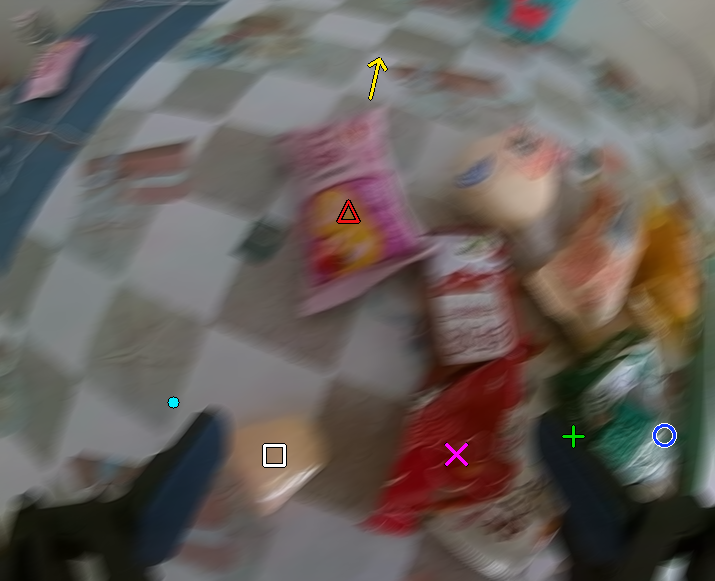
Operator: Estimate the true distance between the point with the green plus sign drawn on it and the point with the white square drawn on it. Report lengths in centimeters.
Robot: 10.4
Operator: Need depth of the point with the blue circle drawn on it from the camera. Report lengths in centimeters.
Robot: 16.1
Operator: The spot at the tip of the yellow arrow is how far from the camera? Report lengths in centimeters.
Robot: 24.6
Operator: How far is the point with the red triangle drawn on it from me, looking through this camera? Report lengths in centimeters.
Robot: 15.4
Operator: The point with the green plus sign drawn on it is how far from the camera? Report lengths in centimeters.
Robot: 8.0
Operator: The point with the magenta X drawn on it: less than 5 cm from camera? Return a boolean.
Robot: false
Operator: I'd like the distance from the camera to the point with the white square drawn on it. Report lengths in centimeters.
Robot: 12.5
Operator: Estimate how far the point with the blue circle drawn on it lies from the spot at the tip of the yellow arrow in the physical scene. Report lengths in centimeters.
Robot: 34.6
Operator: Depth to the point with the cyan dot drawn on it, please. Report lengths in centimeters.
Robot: 15.5
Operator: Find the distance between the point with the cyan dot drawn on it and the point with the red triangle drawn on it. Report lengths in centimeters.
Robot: 12.2
